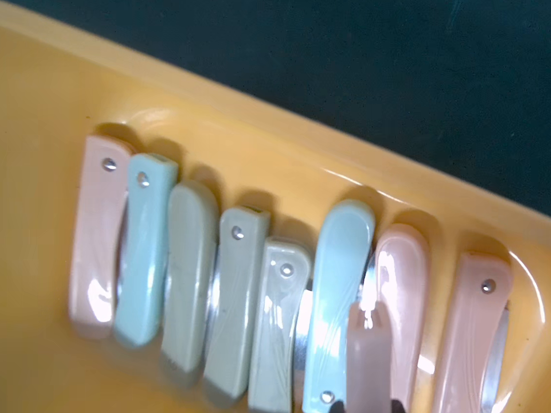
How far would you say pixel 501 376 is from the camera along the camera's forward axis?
0.114 m

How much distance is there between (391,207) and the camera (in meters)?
0.132

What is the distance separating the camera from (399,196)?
13.0cm

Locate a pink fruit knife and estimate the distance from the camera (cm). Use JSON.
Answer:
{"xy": [369, 354], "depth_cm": 6.9}

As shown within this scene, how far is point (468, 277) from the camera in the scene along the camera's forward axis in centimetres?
11.3

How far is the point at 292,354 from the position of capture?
0.149m

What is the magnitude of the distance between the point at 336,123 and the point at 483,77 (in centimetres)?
5.9

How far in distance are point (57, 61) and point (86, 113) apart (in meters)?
0.021

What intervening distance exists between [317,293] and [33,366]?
0.139 m

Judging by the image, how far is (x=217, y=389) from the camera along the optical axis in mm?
168

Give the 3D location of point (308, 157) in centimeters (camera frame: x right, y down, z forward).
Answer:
(1.6, -1.9, 14.4)

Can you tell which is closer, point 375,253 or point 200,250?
point 375,253

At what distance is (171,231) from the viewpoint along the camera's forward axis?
0.546ft

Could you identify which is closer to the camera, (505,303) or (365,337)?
(365,337)

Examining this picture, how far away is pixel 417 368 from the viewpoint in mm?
128

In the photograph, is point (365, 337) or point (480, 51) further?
point (480, 51)

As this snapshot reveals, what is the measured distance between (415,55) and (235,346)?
0.141 meters

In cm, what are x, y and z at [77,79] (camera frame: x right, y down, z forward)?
(-7.6, -4.6, 15.9)
